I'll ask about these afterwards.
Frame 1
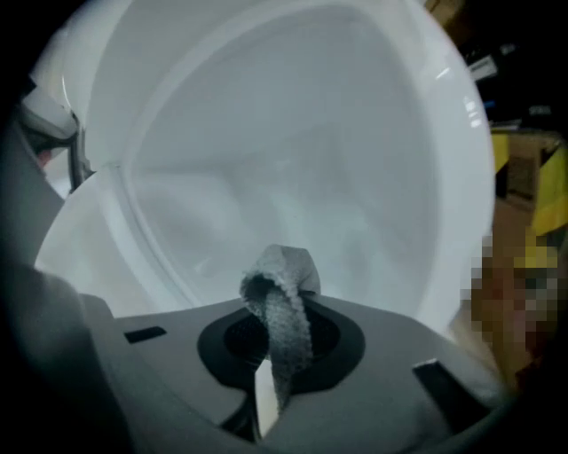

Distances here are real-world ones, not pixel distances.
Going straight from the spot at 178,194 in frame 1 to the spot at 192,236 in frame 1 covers 3.3 in.
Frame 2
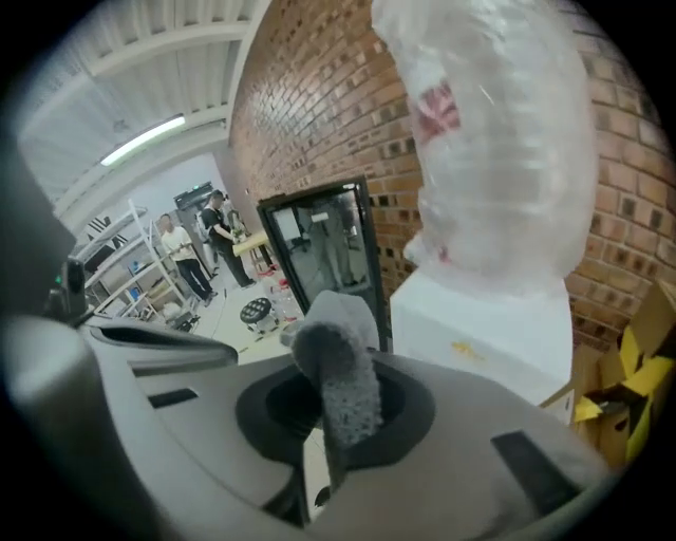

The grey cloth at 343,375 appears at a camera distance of 2.6 in.
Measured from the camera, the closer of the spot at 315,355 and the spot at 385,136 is the spot at 315,355.
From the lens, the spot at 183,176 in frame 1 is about 8.1 in away.
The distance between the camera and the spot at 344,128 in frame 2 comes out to 19.0 in.
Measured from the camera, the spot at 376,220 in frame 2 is 24.0 in away.
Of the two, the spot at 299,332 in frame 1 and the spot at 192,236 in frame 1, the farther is the spot at 192,236 in frame 1.
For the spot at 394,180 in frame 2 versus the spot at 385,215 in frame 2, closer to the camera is the spot at 394,180 in frame 2.
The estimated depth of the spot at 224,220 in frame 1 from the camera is 8.7 in.
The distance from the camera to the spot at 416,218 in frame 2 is 18.4 in.
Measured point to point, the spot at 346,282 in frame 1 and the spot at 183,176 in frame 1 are 13.8 in apart.
